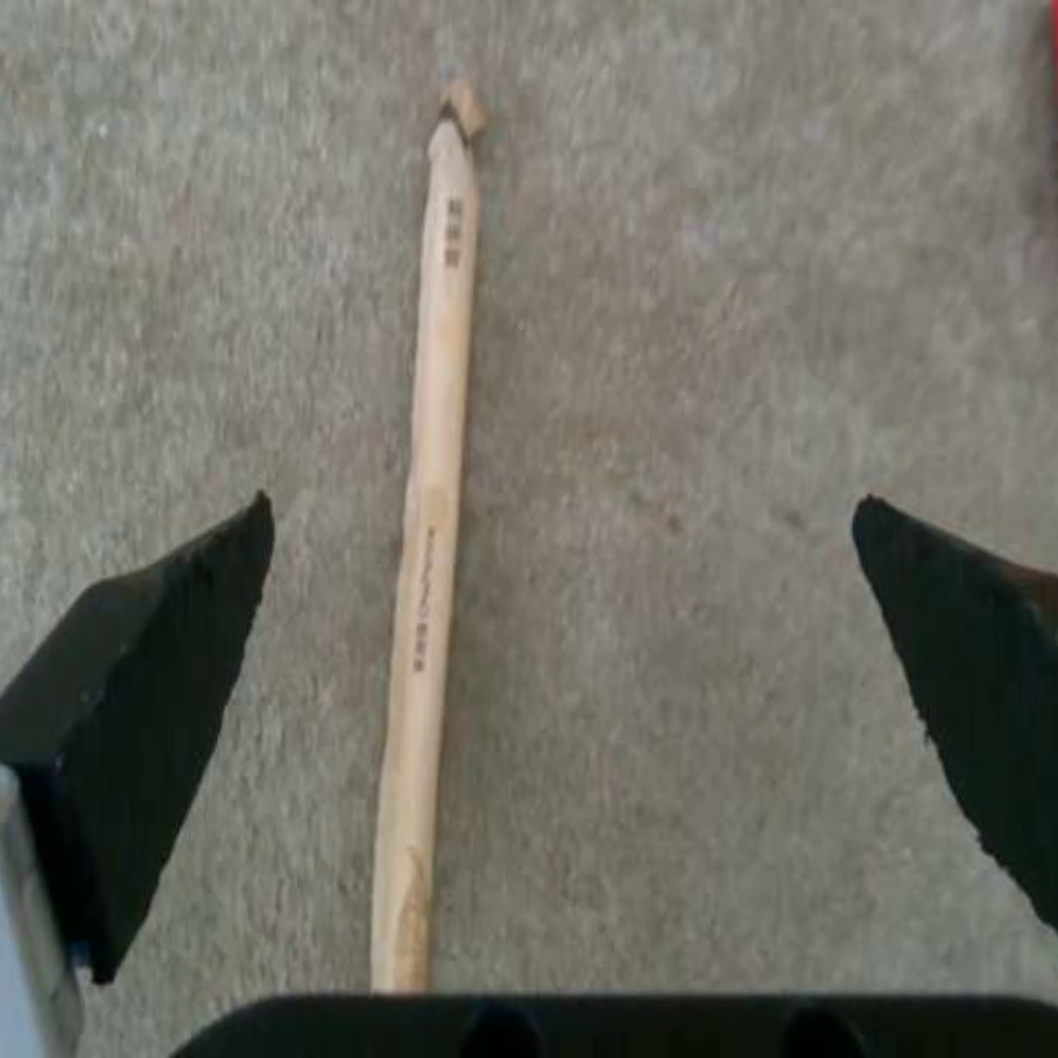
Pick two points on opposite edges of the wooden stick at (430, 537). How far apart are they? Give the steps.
Physical size ≈ 1.9 cm
Opposite edges: (402, 535), (458, 539)
Size in the image = √((458 - 402)² + (539 - 535)²) = 56 px
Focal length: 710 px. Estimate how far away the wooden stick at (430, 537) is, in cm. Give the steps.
Depth = focal length · physical size / size in the image = 710 · 1.9 / 56 = 24.1 cm
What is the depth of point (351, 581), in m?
0.249
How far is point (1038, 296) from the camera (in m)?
0.260
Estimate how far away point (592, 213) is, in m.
0.266
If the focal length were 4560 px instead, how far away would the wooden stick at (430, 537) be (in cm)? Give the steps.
Depth = focal length · physical size / size in the image = 4560 · 1.9 / 56 = 154.7 cm
